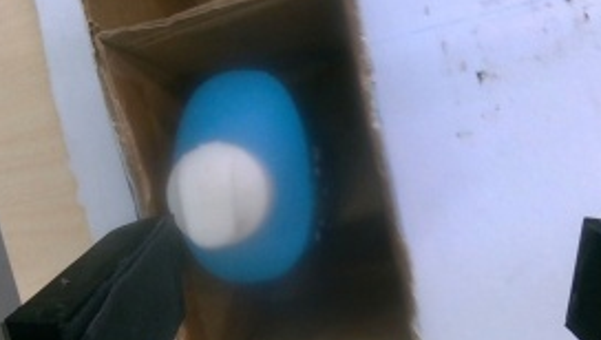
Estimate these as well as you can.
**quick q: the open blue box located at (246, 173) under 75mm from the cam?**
No

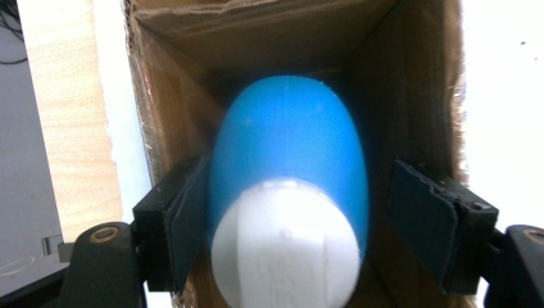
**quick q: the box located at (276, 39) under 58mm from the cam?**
No

